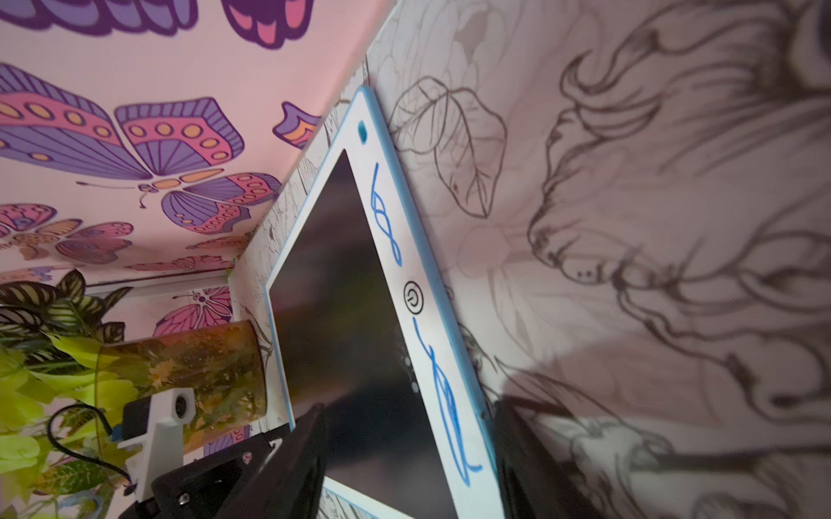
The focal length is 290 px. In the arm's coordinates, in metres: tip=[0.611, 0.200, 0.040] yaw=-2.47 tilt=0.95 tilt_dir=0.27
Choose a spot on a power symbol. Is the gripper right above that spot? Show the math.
Power symbol: at (412, 297)
Where the gripper would land: (456, 396)
Gap right in the picture ≈ -0.024 m
Gap up in the picture ≈ 0.029 m
Picture right, in the arm's axes = (cos(yaw), sin(yaw)) = (cos(-2.47), sin(-2.47)) = (-0.783, -0.622)
Picture up, in the arm's axes = (-sin(yaw), cos(yaw)) = (0.622, -0.783)
Move = gap right × picture right + gap up × picture up = -0.024 × (-0.783, -0.622) + 0.029 × (0.622, -0.783) = (0.037, -0.008) m
Target = tip + move = (0.611, 0.200) + (0.037, -0.008) = (0.648, 0.192) m
Distance to move = √(0.037² + (-0.008)²) = 0.038 m
Lined up (within 0.02 m)? 0.038 ≥ 0.02, so no
